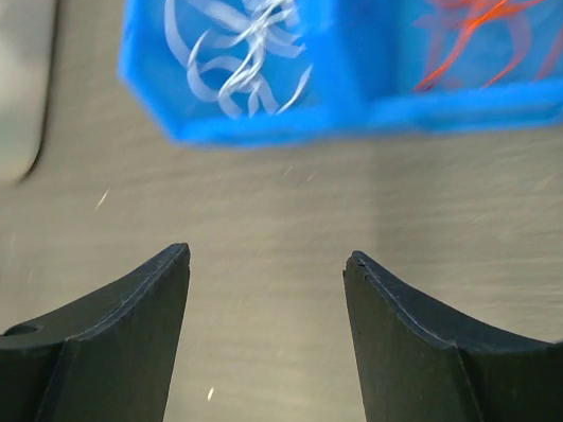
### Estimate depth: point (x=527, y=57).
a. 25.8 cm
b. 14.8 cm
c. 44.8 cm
a

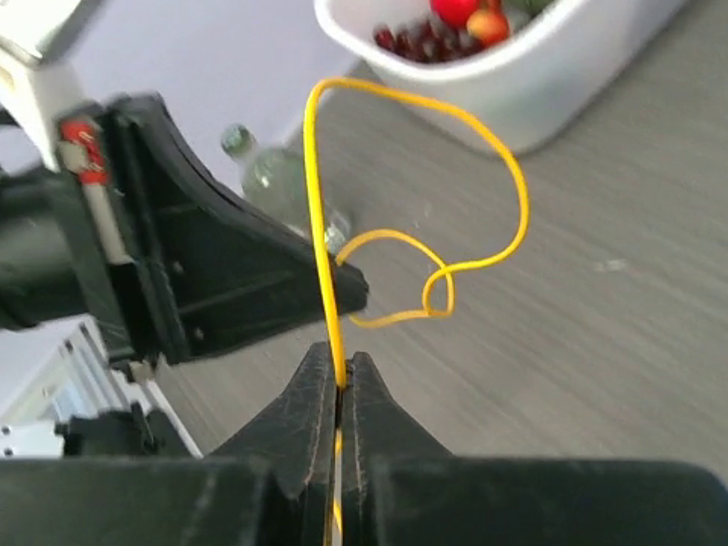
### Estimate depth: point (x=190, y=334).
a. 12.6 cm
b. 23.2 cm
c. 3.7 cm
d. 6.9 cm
b

